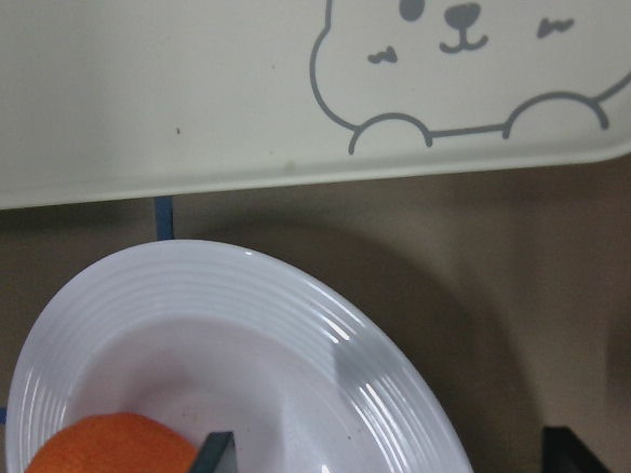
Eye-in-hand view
If a hand at the photo's centre reaches for the tray at (133, 97), does it go left or right?

Left.

Would a leftward sideways sweep of the gripper, in the camera's view, be the direction that could clip the orange at (109, 461)?

Yes.

